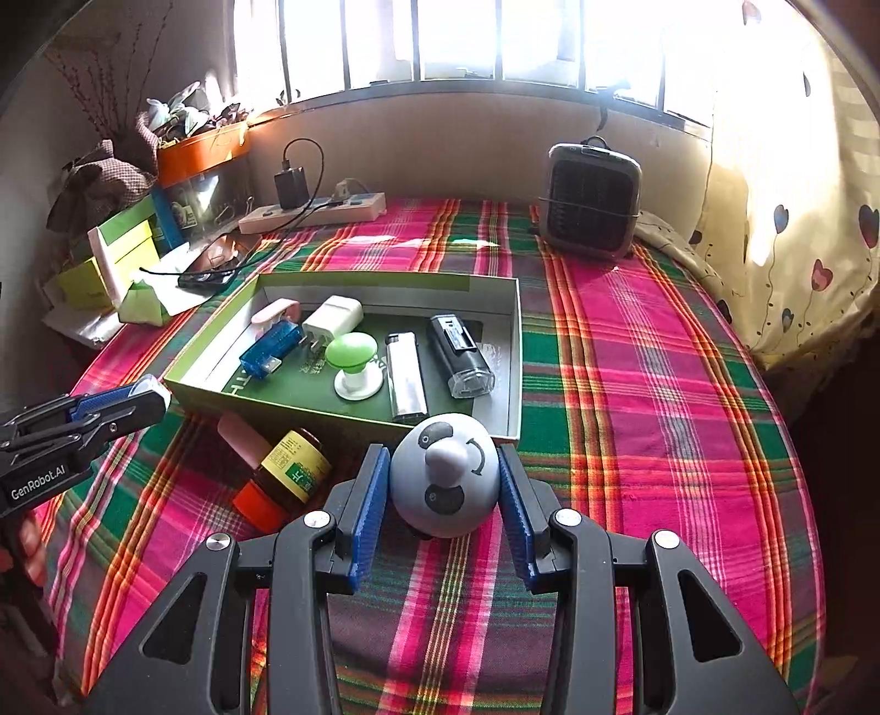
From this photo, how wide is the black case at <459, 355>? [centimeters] 2.4 cm.
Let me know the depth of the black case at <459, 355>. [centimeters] 21.4 cm.
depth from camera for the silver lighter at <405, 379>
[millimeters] 216 mm.
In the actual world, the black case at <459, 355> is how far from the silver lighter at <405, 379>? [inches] 1.5 in.
